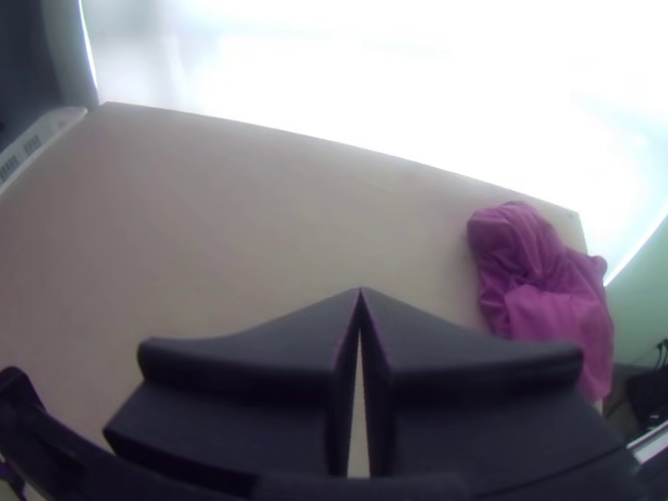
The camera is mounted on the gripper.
Tell me the distance from the viewpoint to pixel column 172, row 221. Answer: Maybe 41.1 cm.
From where the camera sits, does pixel column 522, row 288 lie nearer than pixel column 154, row 28? Answer yes or no. Answer: Yes.
Going by depth from the camera, is pixel column 469, row 70 the nearer one relative to pixel column 202, row 20? Answer yes or no. Answer: Yes.
What's the camera's distance to pixel column 558, row 194? Answer: Depth: 54.6 cm.
Camera-to-pixel column 177, row 199 range? Answer: 44.0 cm from the camera.
